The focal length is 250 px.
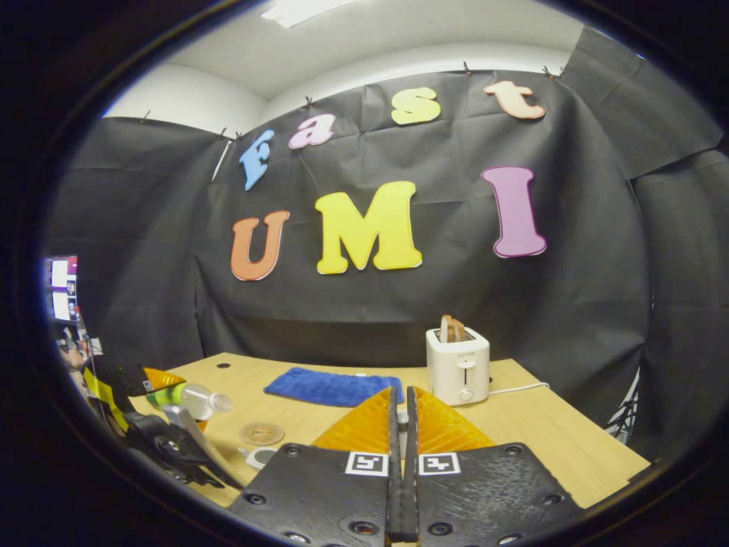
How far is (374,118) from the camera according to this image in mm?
809

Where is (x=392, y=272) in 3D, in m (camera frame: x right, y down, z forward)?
(0.082, -0.005, 0.733)

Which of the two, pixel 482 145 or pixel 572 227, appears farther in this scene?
pixel 482 145

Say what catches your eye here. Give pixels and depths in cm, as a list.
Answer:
- table (547, 425): 27.5 cm

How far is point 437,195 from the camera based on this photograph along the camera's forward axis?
2.265ft

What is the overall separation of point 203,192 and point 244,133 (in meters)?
0.47

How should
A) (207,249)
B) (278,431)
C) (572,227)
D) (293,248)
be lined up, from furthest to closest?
(207,249), (293,248), (572,227), (278,431)

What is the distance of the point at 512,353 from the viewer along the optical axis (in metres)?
0.62

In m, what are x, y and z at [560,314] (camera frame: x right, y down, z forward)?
(0.546, 0.120, 0.537)

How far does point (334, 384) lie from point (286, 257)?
0.52 meters

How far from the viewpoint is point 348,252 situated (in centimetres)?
79.5

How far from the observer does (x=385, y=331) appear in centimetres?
74.1

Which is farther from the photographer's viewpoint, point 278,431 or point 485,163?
point 485,163

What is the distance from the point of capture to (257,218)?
0.96m

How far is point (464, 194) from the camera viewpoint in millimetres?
657

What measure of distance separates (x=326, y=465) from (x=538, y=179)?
2.670 ft

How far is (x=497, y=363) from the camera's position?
2.117 ft

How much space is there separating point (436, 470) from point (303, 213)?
91.9cm
